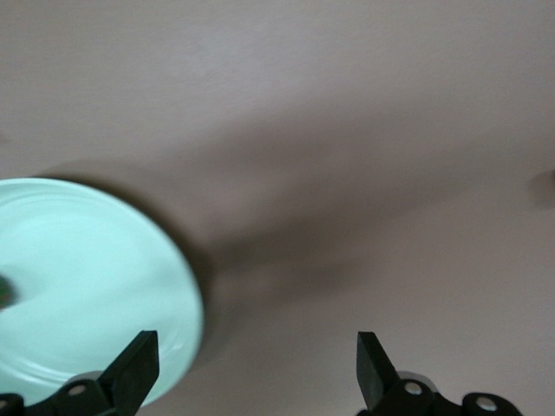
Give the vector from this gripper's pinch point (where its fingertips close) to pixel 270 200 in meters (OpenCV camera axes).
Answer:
(0.003, -0.070, 0.085)

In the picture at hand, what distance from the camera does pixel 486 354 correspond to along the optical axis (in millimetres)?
308

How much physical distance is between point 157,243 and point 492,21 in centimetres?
27.3

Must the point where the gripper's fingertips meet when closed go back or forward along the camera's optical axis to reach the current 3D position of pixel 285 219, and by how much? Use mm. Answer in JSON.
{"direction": "forward", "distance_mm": 91}

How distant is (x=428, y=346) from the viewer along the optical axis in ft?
0.987

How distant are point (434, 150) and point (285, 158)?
0.109m

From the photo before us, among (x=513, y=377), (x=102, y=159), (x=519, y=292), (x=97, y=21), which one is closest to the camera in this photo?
(x=97, y=21)

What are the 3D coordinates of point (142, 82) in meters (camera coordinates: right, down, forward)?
(-0.091, -0.085, 0.220)

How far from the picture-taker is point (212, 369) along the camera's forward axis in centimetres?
29.5

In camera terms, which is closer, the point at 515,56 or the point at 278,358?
the point at 515,56

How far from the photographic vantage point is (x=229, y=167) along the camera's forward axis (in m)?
0.241

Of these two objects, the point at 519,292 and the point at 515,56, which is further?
the point at 519,292

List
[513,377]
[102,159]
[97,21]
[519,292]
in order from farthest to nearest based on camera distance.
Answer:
[513,377], [519,292], [102,159], [97,21]

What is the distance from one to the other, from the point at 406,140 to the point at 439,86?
0.042 meters

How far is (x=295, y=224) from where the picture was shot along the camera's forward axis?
0.257m

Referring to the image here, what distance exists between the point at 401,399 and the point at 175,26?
23.0cm

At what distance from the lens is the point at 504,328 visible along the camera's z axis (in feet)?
0.982

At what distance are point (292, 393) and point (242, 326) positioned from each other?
0.290 feet

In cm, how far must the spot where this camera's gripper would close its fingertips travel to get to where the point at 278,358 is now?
14.8

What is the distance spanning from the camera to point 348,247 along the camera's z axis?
265mm

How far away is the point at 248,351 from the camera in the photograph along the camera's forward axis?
29.1 cm

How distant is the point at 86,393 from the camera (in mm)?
101

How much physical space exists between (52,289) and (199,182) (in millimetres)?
143

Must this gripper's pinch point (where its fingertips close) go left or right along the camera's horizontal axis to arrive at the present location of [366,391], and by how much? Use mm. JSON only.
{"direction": "right", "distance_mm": 45}

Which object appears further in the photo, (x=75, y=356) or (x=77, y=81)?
(x=75, y=356)

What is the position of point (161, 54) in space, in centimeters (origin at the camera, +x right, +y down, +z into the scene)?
(-7.6, -10.2, 21.5)

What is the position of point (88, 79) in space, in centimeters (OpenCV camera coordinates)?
(-12.6, -8.7, 21.8)
